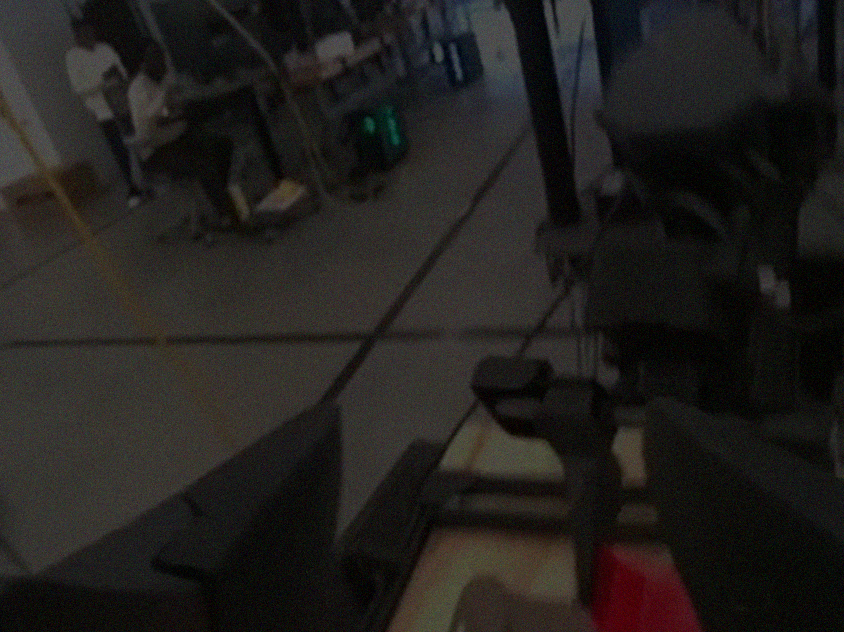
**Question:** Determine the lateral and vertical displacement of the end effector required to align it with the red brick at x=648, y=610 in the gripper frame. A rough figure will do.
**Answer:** right: 7 centimeters, then down: 14 centimeters

